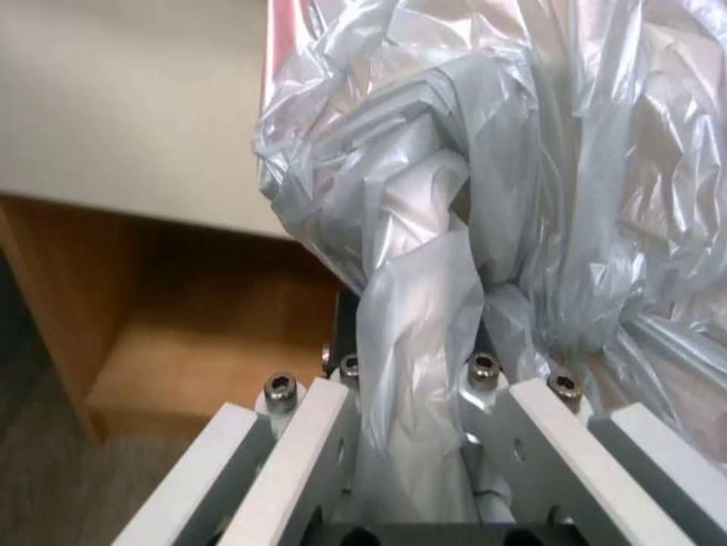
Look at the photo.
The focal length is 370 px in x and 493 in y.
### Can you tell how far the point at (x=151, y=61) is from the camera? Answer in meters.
Approximately 0.203 m.

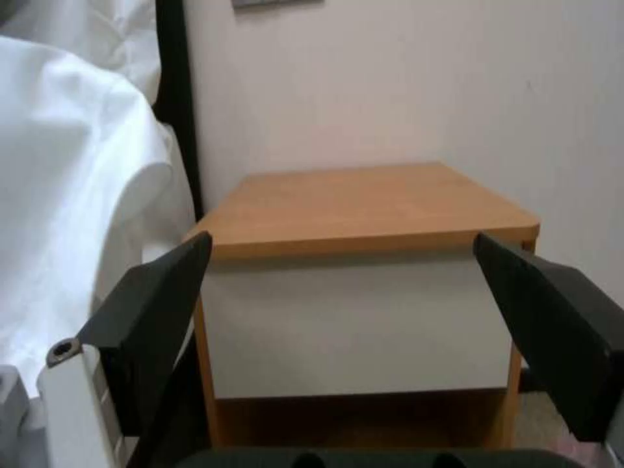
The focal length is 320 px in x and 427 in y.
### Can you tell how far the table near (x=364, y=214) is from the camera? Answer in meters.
Approximately 0.365 m.

